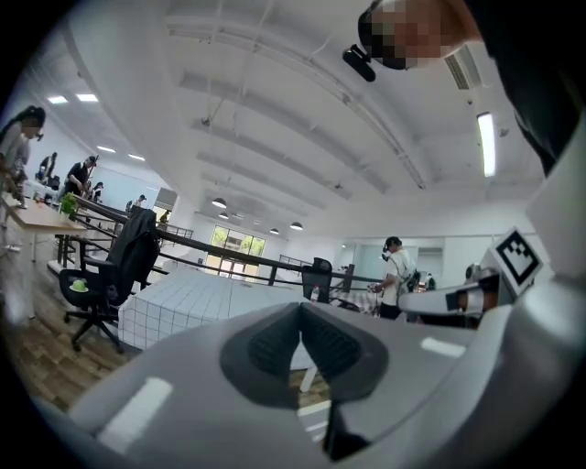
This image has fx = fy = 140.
Q1. Tell me the distance between point [320, 168] and point [368, 138].
A: 0.4 m
B: 1.6 m
C: 0.8 m
D: 0.2 m
A1. B

Q2. Under 6 m from the camera, point [233, 135]?
A: No
B: Yes
A2. B

Q3. Point [320, 168] — depth?
A: 3.6 m
B: 7.3 m
A3. A

Q4. Tell me how far it is between point [322, 296] and point [233, 135].
A: 7.5 m
B: 4.0 m
C: 14.0 m
A4. B

Q5. how far away is point [322, 296] from the camera in this shot
A: 1.6 m
B: 0.4 m
C: 0.8 m
A5. A

Q6. Can you tell how far point [378, 198] is from the camera?
A: 1.5 m
B: 6.3 m
C: 2.4 m
D: 3.9 m
A6. D

Q7. closest to cam between point [228, 183] and point [333, 172]?
A: point [333, 172]
B: point [228, 183]
A7. A

